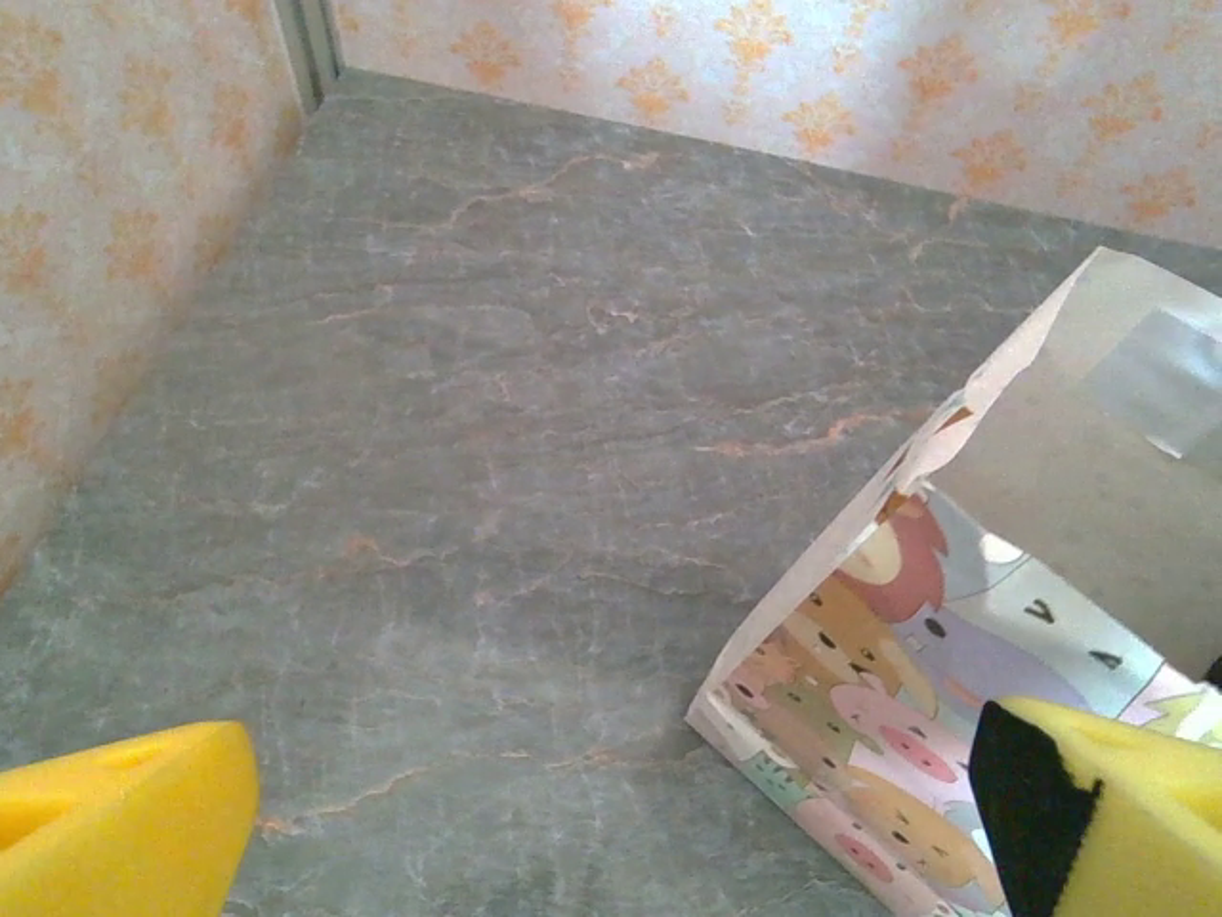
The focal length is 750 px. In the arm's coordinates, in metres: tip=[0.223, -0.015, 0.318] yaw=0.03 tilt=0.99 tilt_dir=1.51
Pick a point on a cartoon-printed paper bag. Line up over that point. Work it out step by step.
Cartoon-printed paper bag: at (898, 633)
Where the gripper would land: (535, 861)
Offset right in the image ≈ 0.091 m
Offset up in the image ≈ 0.046 m
Image right, in the arm's axes = (cos(yaw), sin(yaw)) = (cos(0.03), sin(0.03)) = (1.000, 0.030)
Image up, in the arm's axes = (-sin(yaw), cos(yaw)) = (-0.030, 1.000)
Move = offset right × image right + offset up × image up = 0.091 × (1.000, 0.030) + 0.046 × (-0.030, 1.000) = (0.090, 0.049) m
Target = tip + move = (0.223, -0.015) + (0.090, 0.049) = (0.313, 0.034) m
Length of the move = √(0.090² + 0.049²) = 0.102 m
Lined up before moving (within 0.02 m)? 0.102 ≥ 0.02, so no
